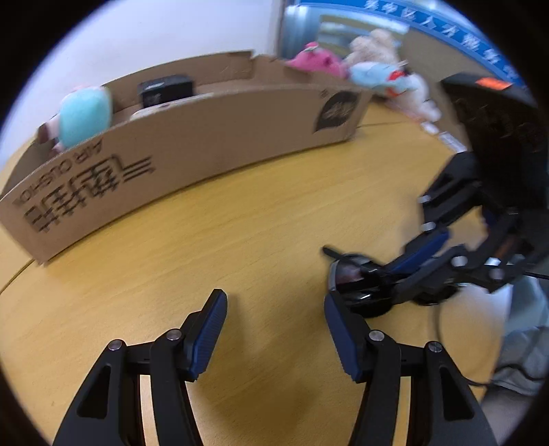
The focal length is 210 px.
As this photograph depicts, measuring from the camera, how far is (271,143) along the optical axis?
0.195 m

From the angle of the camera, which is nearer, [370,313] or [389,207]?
[370,313]

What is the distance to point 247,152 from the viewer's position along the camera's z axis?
187 millimetres

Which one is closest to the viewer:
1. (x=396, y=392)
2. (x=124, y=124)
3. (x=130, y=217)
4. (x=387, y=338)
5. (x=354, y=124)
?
(x=396, y=392)

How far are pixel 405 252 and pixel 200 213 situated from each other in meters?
0.160

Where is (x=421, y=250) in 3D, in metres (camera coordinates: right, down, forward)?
(0.092, 0.008, 0.110)

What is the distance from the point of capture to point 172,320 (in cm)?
12.0

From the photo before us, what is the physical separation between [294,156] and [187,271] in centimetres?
17.0

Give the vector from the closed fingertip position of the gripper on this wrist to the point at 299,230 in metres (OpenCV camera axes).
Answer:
(0.020, -0.041, 0.042)

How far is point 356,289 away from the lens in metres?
0.127

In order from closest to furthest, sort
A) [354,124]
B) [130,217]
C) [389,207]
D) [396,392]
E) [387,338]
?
[396,392] → [387,338] → [130,217] → [389,207] → [354,124]

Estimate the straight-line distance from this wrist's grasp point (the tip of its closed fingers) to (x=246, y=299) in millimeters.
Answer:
21

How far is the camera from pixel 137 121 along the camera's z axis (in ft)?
0.330

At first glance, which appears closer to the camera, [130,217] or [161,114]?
[161,114]

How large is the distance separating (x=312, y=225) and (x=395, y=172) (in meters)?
0.172

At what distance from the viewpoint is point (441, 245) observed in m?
0.107

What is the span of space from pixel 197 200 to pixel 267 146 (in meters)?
0.086

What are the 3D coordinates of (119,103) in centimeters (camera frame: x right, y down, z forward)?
(-31.1, -26.9, 26.7)

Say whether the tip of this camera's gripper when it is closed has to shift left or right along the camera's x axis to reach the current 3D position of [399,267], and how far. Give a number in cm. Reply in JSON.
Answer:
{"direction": "right", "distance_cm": 7.7}

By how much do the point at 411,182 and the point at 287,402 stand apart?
0.957ft

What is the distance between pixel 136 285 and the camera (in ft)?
0.422

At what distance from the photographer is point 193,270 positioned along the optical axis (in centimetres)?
14.2

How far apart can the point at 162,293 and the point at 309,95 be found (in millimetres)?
211

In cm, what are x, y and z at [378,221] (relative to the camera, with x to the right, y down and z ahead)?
(10.1, -1.6, 19.0)

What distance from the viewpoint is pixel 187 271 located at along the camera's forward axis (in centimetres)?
14.1

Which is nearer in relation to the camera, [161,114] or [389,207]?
[161,114]

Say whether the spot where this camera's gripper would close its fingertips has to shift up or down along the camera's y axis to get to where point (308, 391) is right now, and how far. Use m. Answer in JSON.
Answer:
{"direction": "down", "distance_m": 0.061}
